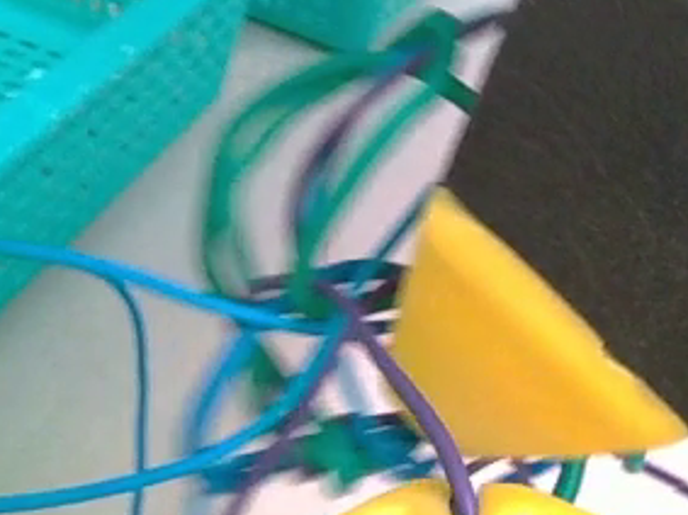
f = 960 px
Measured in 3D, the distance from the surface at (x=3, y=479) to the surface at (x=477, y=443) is twenty-two centimetres.
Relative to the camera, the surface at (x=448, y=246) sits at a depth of ten centimetres.
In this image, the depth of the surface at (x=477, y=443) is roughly twelve centimetres.
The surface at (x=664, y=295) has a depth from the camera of nine centimetres.
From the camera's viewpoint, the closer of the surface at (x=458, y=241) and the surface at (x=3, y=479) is the surface at (x=458, y=241).
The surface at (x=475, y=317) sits ten centimetres from the camera.
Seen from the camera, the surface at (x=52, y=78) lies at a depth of twenty-six centimetres.
